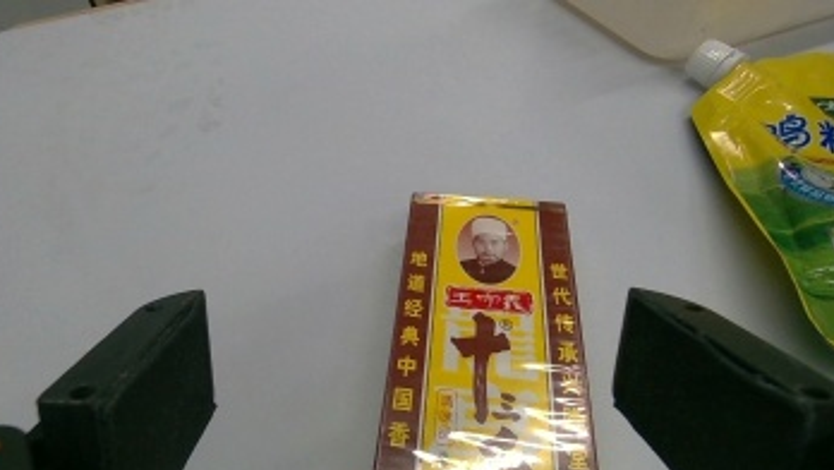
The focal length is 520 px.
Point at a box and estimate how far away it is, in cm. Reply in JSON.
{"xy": [490, 384], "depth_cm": 15.1}
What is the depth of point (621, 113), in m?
0.27
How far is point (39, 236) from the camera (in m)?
0.23
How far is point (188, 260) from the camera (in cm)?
22.1
